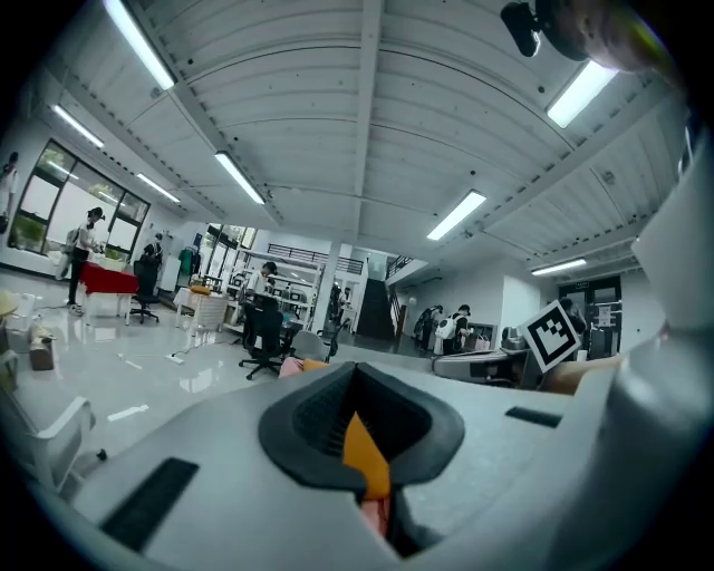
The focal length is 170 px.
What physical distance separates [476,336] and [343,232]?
12.789ft

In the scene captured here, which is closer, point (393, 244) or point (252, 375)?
point (252, 375)

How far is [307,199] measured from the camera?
2846 millimetres

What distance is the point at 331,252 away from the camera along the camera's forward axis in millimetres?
3792

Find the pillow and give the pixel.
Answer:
(364, 457)

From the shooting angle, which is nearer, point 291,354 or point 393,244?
point 291,354

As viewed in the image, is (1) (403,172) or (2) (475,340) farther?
(2) (475,340)

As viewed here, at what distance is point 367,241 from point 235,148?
3.080 metres

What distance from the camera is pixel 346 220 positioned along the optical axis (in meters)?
3.421

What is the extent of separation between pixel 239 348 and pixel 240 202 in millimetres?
3081

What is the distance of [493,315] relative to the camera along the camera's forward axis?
3.029m

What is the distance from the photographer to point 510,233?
231.0 cm

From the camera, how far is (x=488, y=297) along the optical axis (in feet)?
10.767

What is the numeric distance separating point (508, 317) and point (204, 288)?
19.589ft

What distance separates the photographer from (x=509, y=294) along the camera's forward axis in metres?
2.900

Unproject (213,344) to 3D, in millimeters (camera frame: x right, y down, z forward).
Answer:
(-2431, 1057, 2271)

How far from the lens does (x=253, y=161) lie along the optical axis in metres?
1.940

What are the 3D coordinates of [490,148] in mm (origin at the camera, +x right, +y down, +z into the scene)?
(1334, -1332, 1141)
